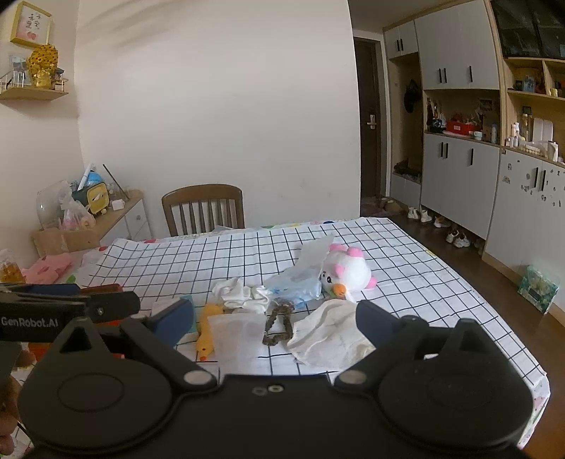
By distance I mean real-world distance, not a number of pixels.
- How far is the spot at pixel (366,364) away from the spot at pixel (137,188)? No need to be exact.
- 154 centimetres
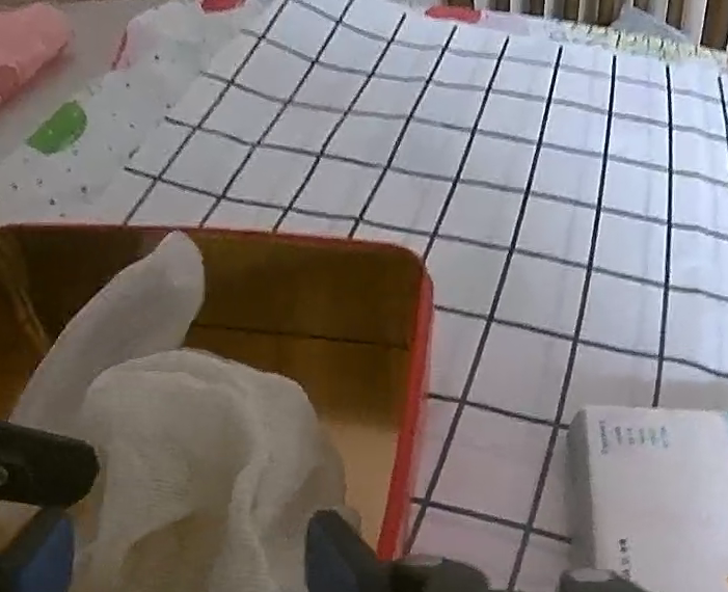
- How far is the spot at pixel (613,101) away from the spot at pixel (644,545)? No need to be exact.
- 32 centimetres
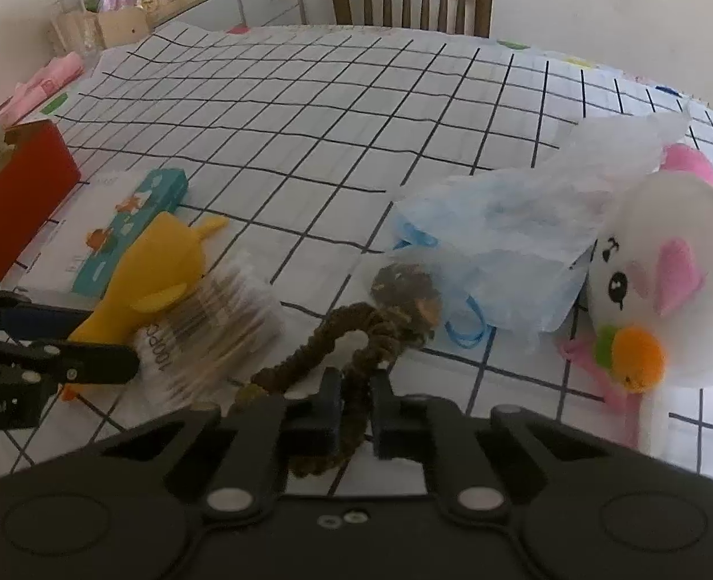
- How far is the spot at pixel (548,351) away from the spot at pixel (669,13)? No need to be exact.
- 114 centimetres
